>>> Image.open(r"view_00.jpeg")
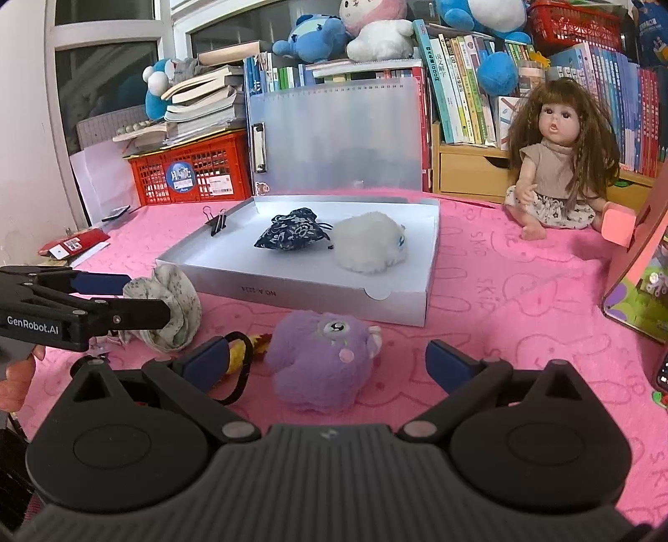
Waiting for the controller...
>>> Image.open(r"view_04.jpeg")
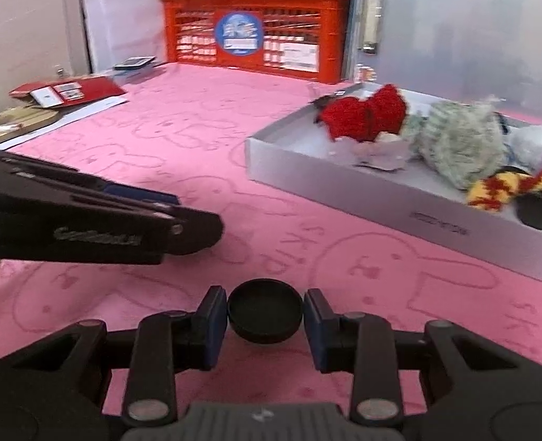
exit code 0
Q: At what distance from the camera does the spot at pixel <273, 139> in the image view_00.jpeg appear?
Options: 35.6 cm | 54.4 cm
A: 54.4 cm
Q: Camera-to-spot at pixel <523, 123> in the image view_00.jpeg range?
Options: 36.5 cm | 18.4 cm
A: 36.5 cm
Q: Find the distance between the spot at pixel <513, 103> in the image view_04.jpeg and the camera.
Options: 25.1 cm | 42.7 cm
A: 42.7 cm
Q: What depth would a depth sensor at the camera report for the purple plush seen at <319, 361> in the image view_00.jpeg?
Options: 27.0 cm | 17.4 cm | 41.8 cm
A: 17.4 cm
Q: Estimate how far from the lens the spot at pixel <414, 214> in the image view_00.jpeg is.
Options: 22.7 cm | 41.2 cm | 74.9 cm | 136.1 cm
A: 41.2 cm
